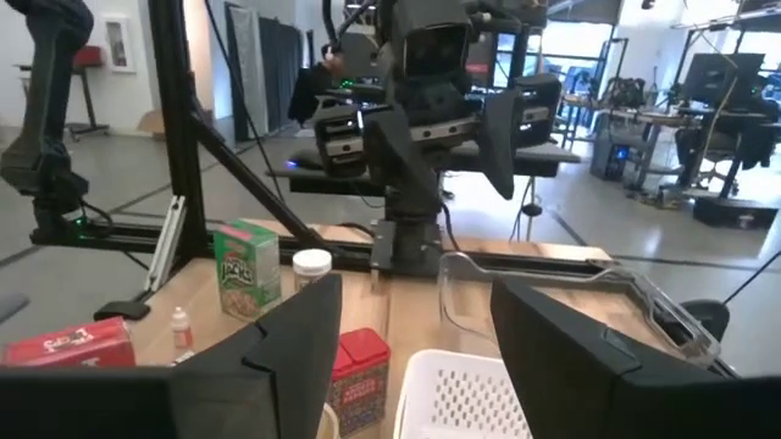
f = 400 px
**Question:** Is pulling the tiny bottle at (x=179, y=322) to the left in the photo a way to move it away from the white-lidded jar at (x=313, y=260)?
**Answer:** yes

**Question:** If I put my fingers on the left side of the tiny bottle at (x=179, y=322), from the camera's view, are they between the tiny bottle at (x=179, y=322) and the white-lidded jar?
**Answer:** no

